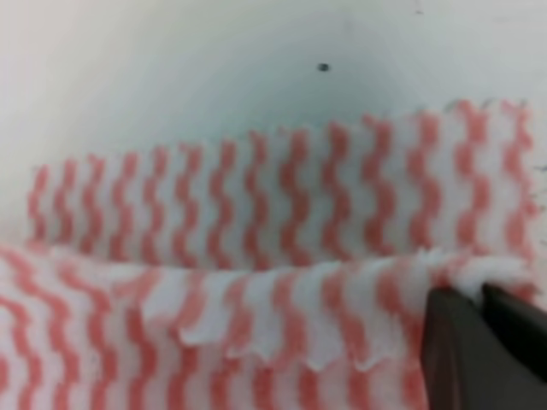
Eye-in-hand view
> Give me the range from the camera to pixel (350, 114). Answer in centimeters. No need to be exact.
18 centimeters
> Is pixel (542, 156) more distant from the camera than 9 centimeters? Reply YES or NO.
YES
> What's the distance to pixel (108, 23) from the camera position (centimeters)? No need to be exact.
22 centimeters
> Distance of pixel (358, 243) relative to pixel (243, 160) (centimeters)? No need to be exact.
5 centimeters
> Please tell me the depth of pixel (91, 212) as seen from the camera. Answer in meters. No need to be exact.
0.21 meters
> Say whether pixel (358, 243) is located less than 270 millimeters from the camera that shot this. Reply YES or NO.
YES
